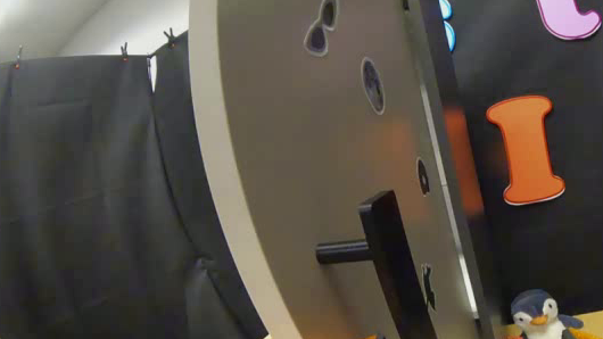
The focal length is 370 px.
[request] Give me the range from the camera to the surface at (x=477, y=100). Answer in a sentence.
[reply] The surface at (x=477, y=100) sits 804 mm from the camera.
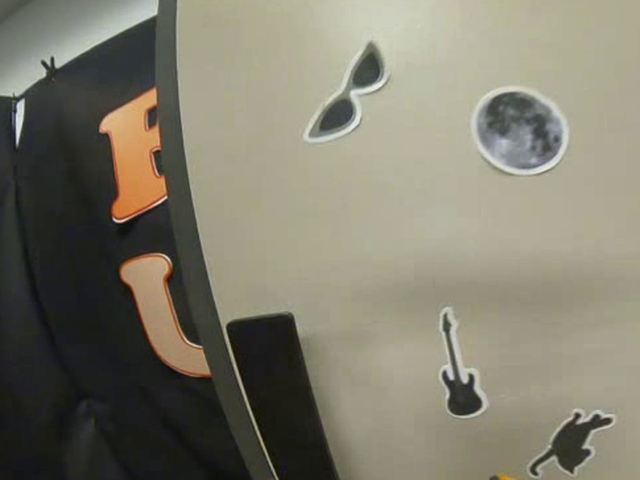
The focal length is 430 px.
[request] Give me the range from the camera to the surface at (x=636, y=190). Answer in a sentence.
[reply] The surface at (x=636, y=190) sits 168 mm from the camera.
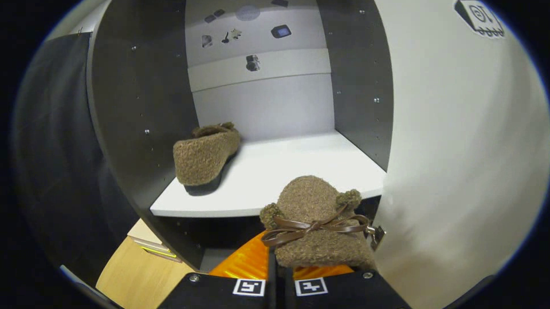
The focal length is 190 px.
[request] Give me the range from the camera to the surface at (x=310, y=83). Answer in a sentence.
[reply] The surface at (x=310, y=83) sits 407 mm from the camera.
